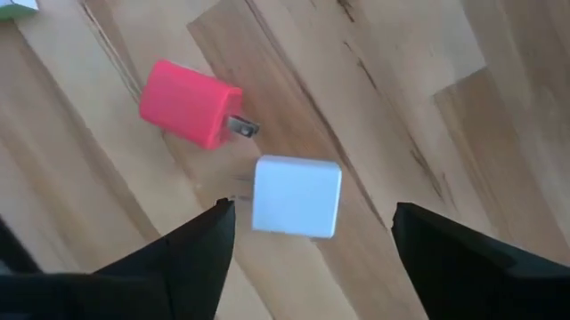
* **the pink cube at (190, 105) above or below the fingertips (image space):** above
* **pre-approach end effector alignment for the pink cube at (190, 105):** left: 5.8 cm, up: 3.3 cm
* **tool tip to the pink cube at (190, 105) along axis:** 4.1 cm
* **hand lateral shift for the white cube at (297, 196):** left: 0.7 cm
